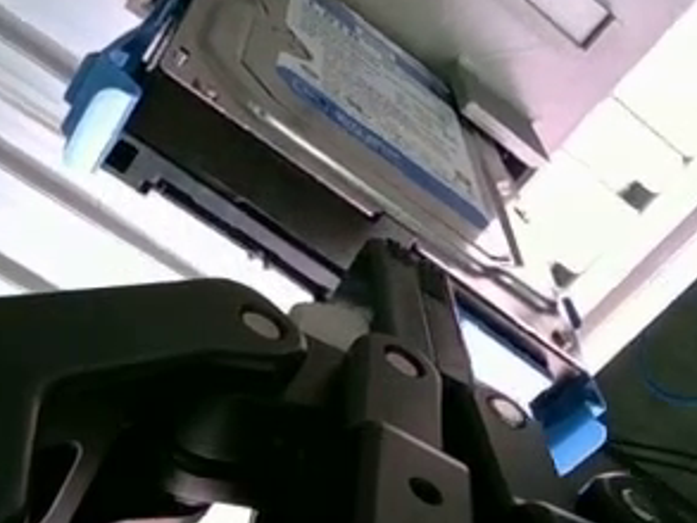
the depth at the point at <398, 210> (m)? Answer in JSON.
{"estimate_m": 0.179}
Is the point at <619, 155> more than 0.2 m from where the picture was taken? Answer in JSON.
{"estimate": true}
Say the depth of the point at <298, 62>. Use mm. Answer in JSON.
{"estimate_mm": 210}
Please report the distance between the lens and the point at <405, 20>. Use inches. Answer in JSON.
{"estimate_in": 11.9}
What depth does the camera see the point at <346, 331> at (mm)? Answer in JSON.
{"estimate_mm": 133}
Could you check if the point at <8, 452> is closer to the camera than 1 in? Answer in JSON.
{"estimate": false}
